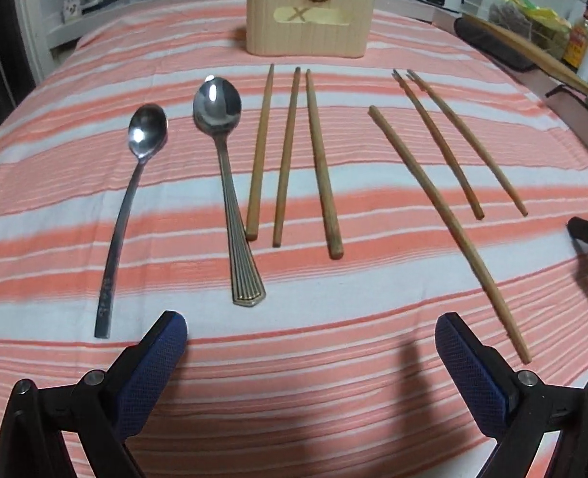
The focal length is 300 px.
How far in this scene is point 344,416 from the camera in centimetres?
10.8

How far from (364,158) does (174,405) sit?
0.19 m

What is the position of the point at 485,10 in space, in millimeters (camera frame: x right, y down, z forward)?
(588, -710, 572)

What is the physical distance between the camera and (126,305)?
132 mm

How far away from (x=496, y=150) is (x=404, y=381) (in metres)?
0.24

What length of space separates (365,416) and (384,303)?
0.06 m

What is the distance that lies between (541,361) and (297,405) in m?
0.14

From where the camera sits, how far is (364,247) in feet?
0.52

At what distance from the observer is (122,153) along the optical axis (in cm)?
20.0

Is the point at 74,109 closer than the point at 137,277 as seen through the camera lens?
No

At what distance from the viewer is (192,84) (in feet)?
0.87

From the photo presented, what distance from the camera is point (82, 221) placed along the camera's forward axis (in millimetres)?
160

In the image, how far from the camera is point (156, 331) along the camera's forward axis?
0.311 feet

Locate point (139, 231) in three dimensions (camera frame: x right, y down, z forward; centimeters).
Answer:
(-9.1, -0.4, 15.8)

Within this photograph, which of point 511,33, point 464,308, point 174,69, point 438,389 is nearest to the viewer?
point 438,389

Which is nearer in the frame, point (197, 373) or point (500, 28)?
point (197, 373)

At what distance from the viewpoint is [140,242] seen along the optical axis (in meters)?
0.15
